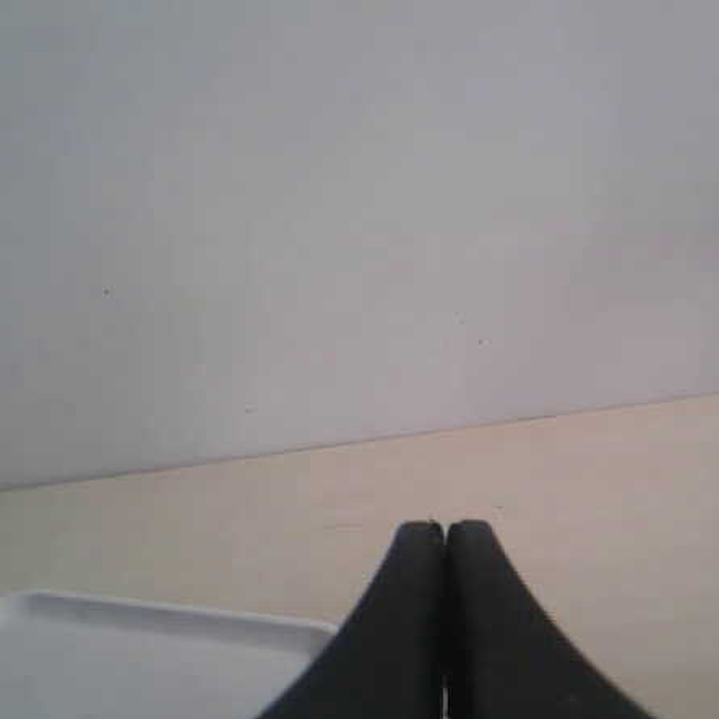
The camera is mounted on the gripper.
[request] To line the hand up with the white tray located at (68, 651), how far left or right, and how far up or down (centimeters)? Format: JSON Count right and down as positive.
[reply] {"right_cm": -21.5, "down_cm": 25.2}
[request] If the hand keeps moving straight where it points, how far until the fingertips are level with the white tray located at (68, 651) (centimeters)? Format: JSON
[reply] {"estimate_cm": 28.6}
